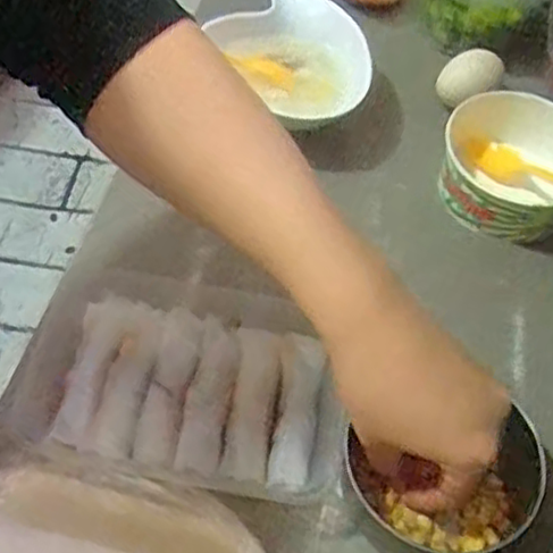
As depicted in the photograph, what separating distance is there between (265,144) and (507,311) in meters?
0.23

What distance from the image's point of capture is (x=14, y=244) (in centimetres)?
154.8

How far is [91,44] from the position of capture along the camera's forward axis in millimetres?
367

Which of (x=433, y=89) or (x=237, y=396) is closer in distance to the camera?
(x=237, y=396)

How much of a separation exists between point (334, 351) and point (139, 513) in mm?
126

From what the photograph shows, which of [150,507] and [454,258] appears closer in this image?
[150,507]

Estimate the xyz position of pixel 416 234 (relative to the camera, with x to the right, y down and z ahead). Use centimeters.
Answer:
(9.6, -2.9, 53.6)

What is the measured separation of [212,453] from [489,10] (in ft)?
1.28

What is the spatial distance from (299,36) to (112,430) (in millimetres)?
311

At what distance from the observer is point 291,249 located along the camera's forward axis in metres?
0.35

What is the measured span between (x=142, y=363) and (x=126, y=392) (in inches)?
0.74

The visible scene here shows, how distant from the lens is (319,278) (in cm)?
34.9

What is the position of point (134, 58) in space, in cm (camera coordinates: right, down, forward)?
(-6.5, -10.0, 35.6)

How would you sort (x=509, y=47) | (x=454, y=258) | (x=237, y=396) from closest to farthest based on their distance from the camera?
(x=237, y=396) < (x=454, y=258) < (x=509, y=47)

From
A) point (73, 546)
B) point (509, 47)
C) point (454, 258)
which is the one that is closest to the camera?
point (73, 546)

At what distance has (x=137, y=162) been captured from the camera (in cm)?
37.8

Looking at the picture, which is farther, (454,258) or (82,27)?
(454,258)

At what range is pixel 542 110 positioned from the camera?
53.9 centimetres

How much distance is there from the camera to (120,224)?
1.613ft

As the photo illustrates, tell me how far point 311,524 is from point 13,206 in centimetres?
134.5

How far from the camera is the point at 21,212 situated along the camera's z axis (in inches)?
62.79

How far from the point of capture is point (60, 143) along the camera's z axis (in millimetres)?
1660

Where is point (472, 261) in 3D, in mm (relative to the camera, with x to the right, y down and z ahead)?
(132, -10, 523)
